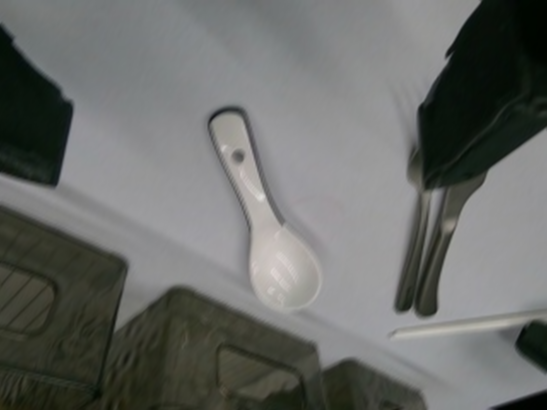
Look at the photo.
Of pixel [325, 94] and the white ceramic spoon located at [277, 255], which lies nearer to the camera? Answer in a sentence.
The closer one is pixel [325, 94].
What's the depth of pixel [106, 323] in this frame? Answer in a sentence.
It's roughly 196 millimeters from the lens.
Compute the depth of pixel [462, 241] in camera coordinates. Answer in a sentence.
I'd say 244 millimeters.
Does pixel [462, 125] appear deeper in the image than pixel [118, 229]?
No.
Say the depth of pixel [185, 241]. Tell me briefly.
Roughly 220 millimeters.
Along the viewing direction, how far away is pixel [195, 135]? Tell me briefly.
Depth: 173 millimeters.
